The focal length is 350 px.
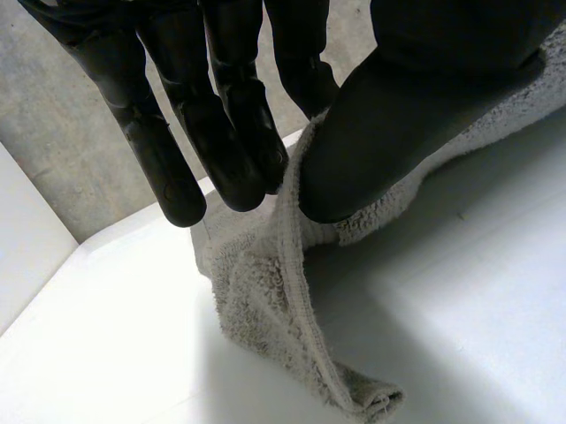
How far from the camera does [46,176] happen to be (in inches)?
23.97

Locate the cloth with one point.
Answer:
(266, 292)

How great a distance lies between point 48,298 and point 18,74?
0.382 metres

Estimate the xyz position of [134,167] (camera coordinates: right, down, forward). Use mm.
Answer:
(-275, -88, 638)

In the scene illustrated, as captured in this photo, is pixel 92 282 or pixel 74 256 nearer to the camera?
pixel 92 282

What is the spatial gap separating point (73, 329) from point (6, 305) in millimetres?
179

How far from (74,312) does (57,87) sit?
16.47 inches

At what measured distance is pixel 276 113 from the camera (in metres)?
0.669

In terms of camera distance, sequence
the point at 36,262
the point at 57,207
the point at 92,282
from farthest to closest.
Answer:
the point at 57,207 > the point at 36,262 > the point at 92,282

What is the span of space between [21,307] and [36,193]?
9.29 inches

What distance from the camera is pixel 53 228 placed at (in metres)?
0.589

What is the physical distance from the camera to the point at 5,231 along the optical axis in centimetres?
48.3

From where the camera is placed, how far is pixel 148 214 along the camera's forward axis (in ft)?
1.955

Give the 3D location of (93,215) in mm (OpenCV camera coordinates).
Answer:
(-356, 0, 646)

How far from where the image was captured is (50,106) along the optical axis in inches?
22.82

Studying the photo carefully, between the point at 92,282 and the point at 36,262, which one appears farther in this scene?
the point at 36,262

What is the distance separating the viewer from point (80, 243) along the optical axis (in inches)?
25.73

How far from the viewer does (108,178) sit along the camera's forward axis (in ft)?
2.077
